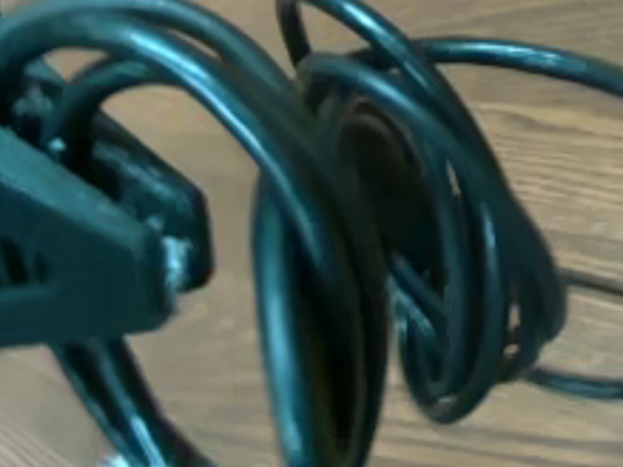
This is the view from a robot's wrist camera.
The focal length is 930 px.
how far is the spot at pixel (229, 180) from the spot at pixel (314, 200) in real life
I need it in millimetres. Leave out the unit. 543
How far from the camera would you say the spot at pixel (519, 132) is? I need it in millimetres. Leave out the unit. 509
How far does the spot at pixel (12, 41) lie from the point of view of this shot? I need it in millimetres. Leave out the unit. 122
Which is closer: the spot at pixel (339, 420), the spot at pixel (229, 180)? spot at pixel (339, 420)
